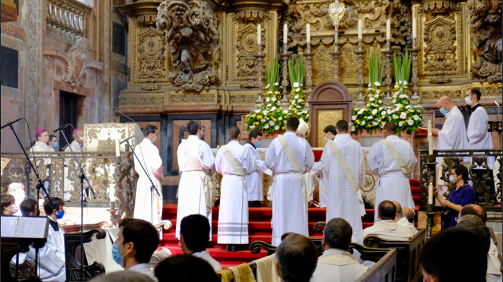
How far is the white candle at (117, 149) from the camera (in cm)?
817.2
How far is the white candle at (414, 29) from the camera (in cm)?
1096.1
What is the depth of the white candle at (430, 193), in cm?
638.3
